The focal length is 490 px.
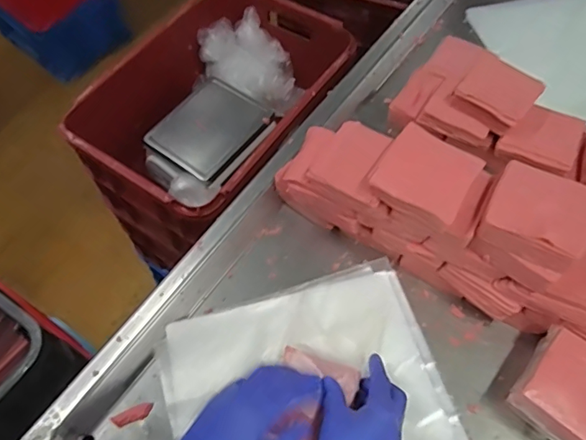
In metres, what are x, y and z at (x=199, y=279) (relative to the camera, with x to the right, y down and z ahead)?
(-0.117, 0.075, 0.617)

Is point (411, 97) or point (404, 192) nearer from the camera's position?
point (404, 192)

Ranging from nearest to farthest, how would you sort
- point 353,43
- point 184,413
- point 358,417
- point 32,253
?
point 358,417, point 184,413, point 353,43, point 32,253

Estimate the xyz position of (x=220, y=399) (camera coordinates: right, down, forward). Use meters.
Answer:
(-0.072, 0.177, 0.490)

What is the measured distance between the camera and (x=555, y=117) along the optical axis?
0.670 m

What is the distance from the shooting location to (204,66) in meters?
1.123

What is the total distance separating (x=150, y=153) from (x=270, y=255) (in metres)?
0.498

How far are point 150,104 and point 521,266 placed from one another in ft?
2.941

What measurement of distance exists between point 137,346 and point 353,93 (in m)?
0.482

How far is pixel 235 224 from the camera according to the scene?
650 mm

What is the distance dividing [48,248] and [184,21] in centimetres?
105.1

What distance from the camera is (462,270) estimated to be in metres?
0.554

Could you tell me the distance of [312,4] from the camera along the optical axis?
1.143 metres

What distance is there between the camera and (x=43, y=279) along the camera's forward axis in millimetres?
1663

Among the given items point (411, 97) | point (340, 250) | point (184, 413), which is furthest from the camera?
point (411, 97)

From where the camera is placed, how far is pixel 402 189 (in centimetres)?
51.3

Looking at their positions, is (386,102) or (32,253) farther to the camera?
(32,253)

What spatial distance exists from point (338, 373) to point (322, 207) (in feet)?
0.632

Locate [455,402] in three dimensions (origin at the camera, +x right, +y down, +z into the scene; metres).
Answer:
(0.176, 0.199, 0.548)

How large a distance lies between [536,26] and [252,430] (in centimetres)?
80.6

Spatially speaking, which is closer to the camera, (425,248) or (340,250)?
(425,248)

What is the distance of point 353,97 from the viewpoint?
2.510ft

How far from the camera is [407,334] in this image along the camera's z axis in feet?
1.914
